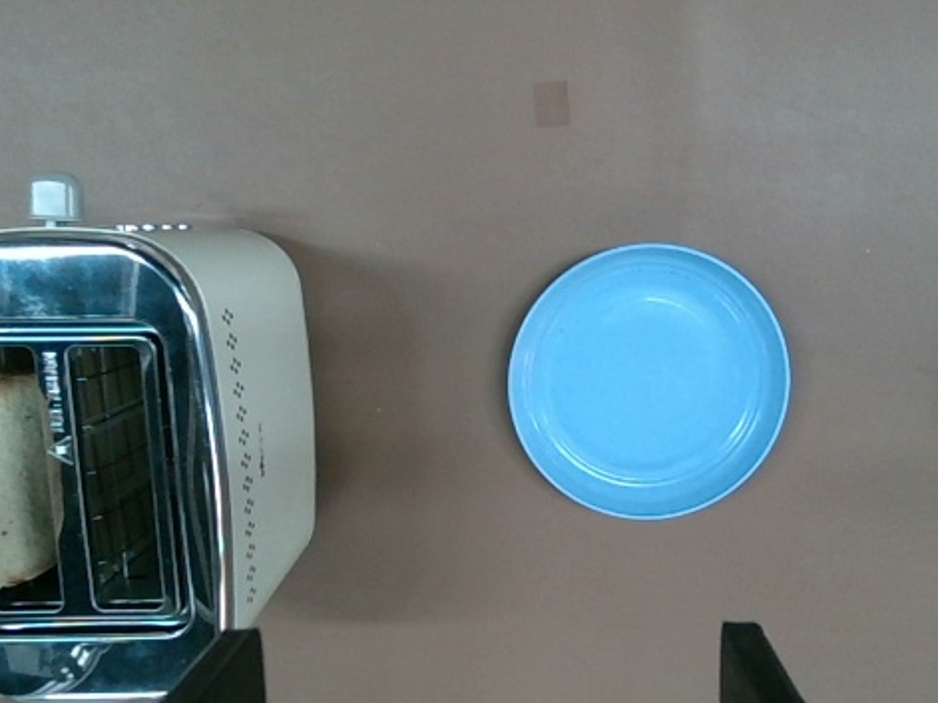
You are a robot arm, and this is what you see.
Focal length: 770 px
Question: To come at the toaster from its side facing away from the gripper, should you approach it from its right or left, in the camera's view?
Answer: left

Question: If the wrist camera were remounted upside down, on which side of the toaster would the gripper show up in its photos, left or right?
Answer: left

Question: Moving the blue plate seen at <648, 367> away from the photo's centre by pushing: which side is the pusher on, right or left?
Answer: left

